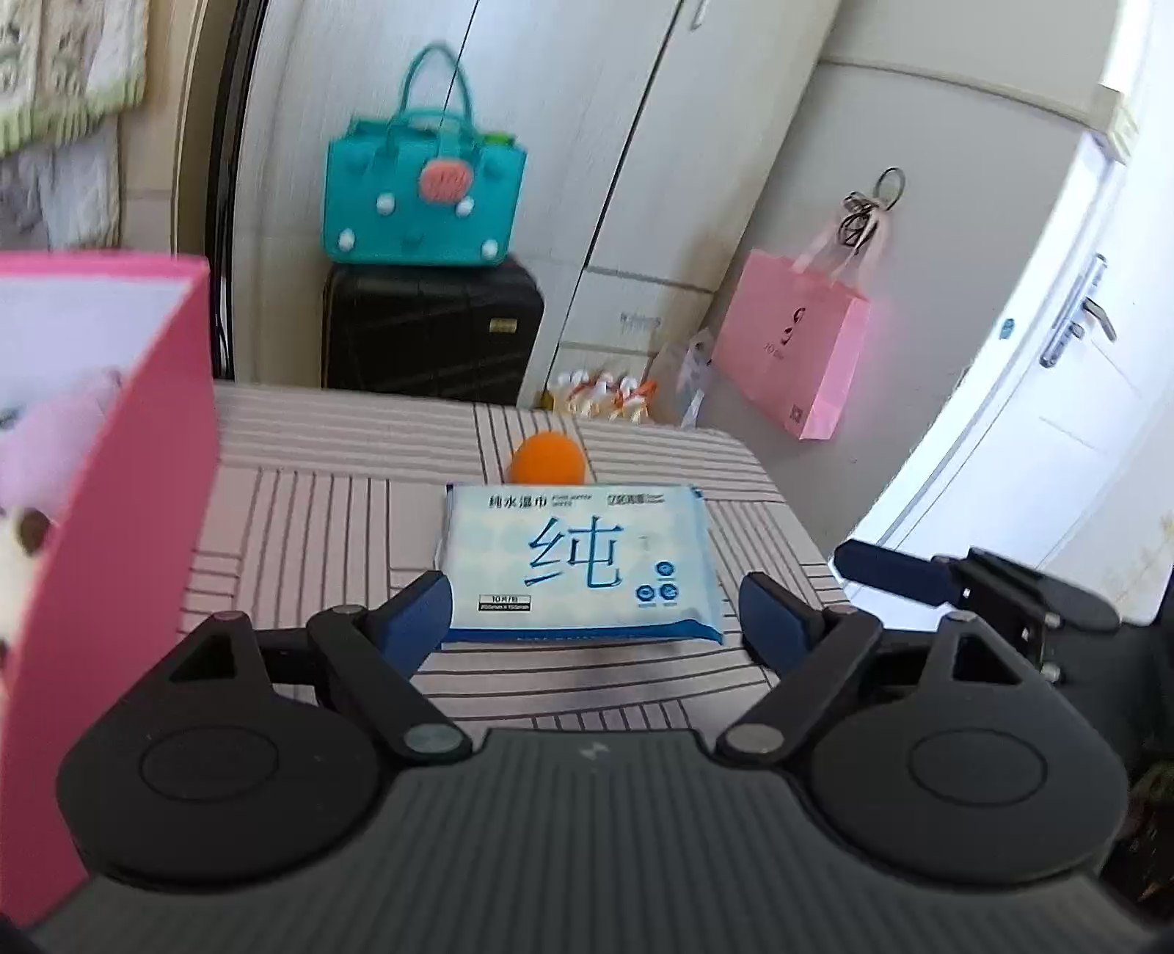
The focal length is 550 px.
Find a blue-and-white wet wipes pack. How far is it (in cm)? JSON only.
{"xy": [580, 562], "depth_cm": 23.0}
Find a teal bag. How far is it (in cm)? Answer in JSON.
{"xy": [426, 199], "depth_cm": 69.4}
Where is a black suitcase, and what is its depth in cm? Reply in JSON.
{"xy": [434, 335], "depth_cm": 81.1}
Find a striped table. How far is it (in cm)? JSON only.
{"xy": [316, 514], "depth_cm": 24.2}
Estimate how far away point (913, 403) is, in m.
0.732
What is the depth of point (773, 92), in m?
0.907
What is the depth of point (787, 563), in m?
0.334
